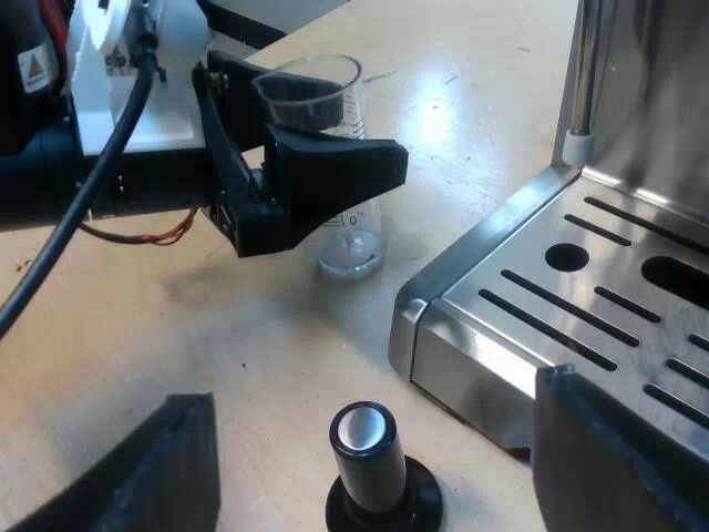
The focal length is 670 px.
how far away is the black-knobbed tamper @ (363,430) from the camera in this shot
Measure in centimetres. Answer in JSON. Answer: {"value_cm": 24.4}
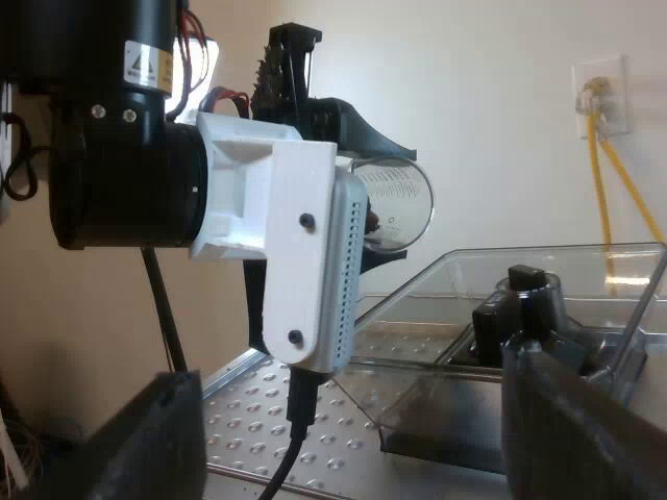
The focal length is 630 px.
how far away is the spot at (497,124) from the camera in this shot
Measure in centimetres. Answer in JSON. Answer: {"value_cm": 110.9}
